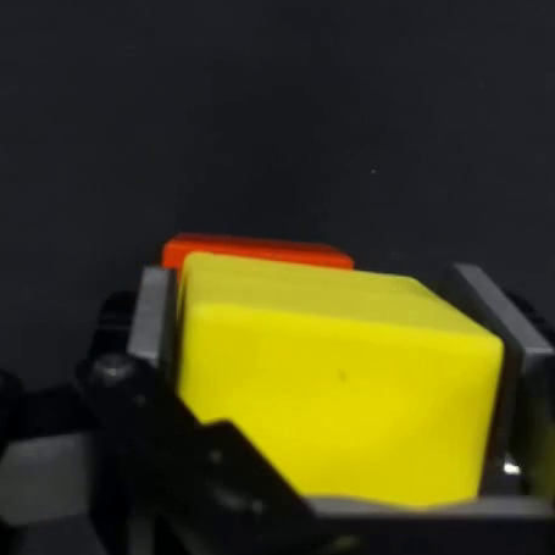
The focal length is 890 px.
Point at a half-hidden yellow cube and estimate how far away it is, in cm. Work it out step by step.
Position in the image: (336, 360)
Opposite edges: (180, 365), (494, 401)
Size in the image = sqrt((494 - 180)^2 + (401 - 365)^2) = 316 px
Actual size ≈ 4.9 cm
Distance from the camera = focal length * actual size / size in the image = 890 * 4.9 / 316 = 13.8 cm
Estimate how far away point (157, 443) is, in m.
0.105
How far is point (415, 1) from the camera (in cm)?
27.6
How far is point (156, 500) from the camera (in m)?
0.098
